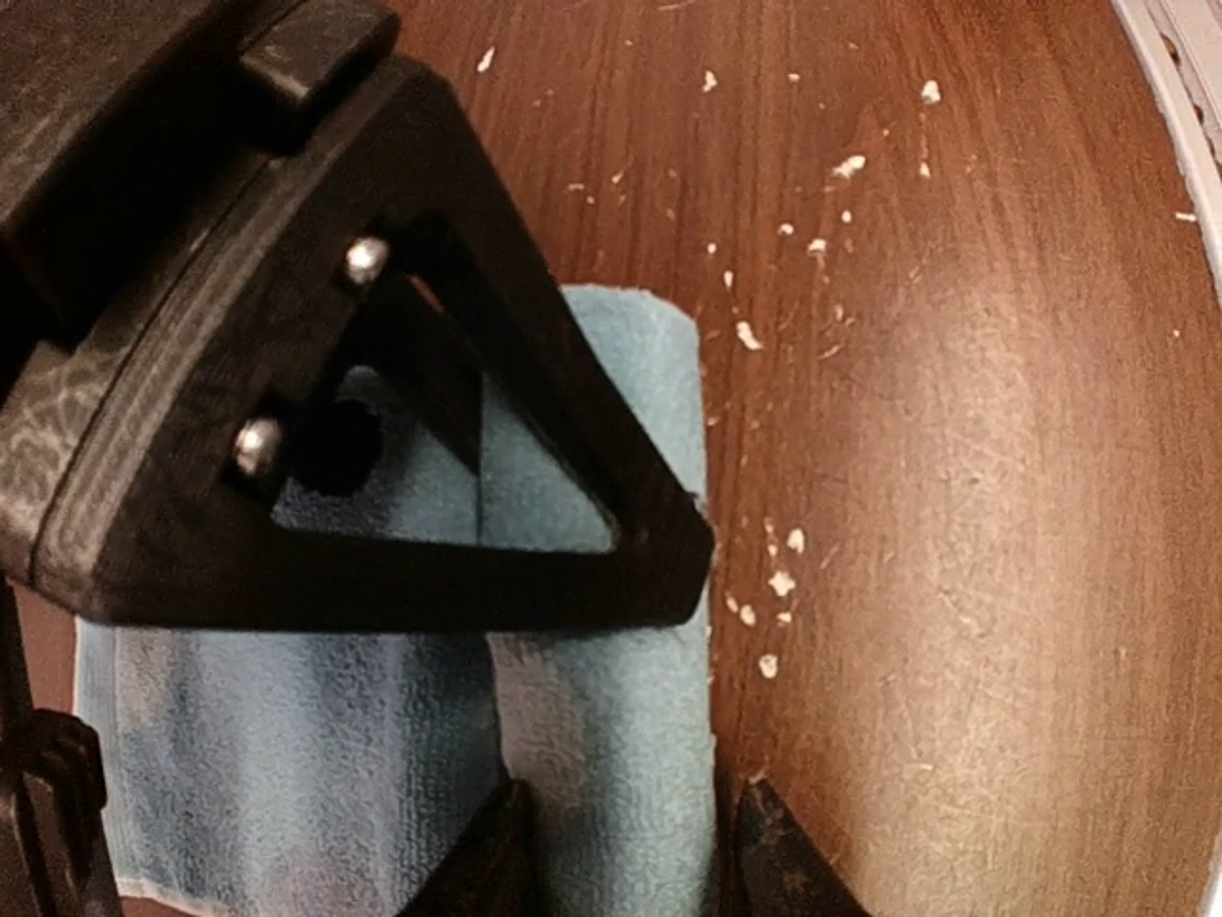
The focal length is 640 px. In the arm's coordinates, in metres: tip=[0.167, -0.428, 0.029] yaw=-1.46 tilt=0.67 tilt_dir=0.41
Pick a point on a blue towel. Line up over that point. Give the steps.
Blue towel: pixel (294, 774)
Spot straight below the gripper: (634, 811)
Error right in the picture ≈ -0.071 m
Error up in the picture ≈ -0.004 m
Picture right, in the arm's axes = (cos(yaw), sin(yaw)) = (cos(-1.46), sin(-1.46)) = (0.111, -0.994)
Picture up, in the arm's axes = (-sin(yaw), cos(yaw)) = (0.994, 0.111)
Move = error right * picture right + error up * picture up = -0.071 * (0.111, -0.994) + (-0.004) * (0.994, 0.111) = (-0.012, 0.070) m
Goal = tip + move = (0.167, -0.428) + (-0.012, 0.070) = (0.155, -0.358) m
Length of the move = sqrt((-0.012)^2 + 0.070^2) = 0.071 m
Lined up to begin with (within 0.02 m)? 0.071 >= 0.02, so no
